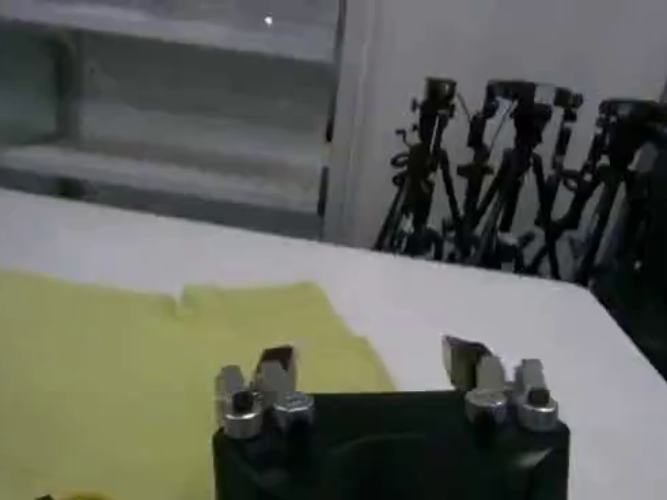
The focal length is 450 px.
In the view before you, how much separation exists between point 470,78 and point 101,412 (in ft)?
4.943

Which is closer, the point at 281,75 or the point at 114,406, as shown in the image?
the point at 114,406

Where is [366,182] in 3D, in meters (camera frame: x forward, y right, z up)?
(1.630, 0.121, 0.242)

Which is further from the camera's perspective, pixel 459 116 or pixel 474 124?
pixel 459 116

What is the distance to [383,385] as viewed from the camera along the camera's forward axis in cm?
39.6

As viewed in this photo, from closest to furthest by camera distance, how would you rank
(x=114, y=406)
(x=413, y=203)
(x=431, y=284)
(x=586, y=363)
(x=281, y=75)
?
(x=114, y=406) < (x=586, y=363) < (x=431, y=284) < (x=413, y=203) < (x=281, y=75)

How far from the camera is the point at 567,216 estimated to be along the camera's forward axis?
1344 mm

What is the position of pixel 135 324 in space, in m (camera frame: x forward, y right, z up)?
(0.447, -0.191, -0.072)

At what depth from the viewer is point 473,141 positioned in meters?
1.170

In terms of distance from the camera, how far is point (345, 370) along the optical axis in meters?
0.411

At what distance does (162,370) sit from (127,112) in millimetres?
1371

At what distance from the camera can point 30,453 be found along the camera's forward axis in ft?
1.003

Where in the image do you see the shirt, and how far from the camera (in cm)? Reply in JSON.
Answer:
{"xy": [76, 368], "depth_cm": 38.3}

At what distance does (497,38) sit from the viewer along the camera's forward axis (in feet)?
4.799

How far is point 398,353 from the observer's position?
1.451 ft

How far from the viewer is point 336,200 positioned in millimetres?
1118

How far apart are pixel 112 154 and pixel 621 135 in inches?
56.75

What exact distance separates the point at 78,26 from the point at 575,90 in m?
1.482
